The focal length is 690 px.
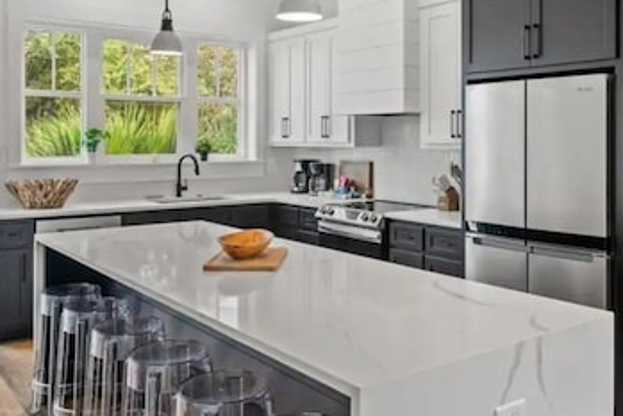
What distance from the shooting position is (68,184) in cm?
513

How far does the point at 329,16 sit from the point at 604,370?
4.81m

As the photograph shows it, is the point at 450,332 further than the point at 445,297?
No

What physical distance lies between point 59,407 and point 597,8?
3145 millimetres

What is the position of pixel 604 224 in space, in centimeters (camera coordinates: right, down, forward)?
(139, 7, 324)

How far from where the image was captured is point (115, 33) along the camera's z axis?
5608 millimetres

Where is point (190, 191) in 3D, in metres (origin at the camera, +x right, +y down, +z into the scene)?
(-1.05, -0.15, 6.04)

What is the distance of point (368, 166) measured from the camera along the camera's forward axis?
18.7 ft

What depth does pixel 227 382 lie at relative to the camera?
247 cm

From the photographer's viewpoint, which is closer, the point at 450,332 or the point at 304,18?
the point at 450,332

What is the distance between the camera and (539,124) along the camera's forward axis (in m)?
3.42

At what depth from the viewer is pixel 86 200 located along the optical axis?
5.53 m

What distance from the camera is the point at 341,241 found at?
16.4ft

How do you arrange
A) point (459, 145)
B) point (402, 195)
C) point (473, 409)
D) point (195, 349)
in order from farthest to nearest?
point (402, 195) > point (459, 145) > point (195, 349) > point (473, 409)

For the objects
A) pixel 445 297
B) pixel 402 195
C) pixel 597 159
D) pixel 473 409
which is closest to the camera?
pixel 473 409

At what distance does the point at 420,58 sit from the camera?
4.68m

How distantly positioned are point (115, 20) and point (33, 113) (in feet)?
3.19

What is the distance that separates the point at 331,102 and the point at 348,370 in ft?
14.0

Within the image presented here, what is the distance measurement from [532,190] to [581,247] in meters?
0.37

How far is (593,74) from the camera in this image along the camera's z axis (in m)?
3.23

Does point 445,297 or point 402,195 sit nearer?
point 445,297

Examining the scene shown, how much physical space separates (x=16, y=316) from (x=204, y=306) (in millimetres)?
3239

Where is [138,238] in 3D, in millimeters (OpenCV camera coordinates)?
(-830, 139, 3389)
